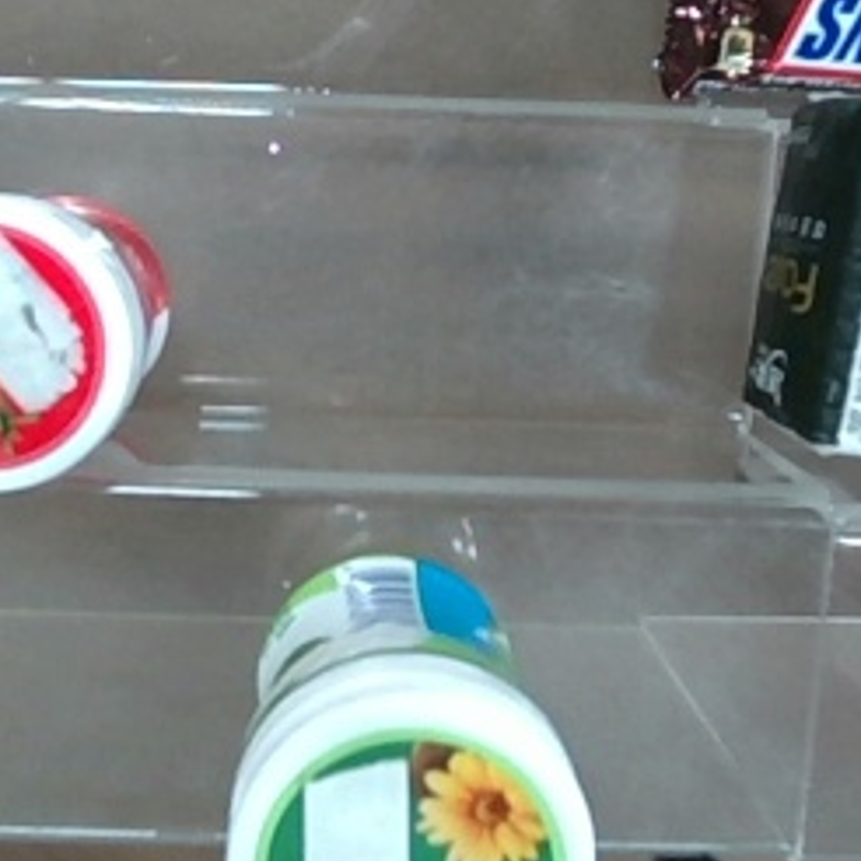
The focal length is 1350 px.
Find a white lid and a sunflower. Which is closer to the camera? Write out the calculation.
White lid: pixel (36, 229), depth ≈ 24.1 cm
Sunflower: pixel (481, 817), depth ≈ 19.6 cm
Compare the depths: 19.6 < 24.1
Closer: sunflower
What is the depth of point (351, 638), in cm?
22.8
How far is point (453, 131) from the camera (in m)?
0.33
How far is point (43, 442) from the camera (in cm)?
24.8
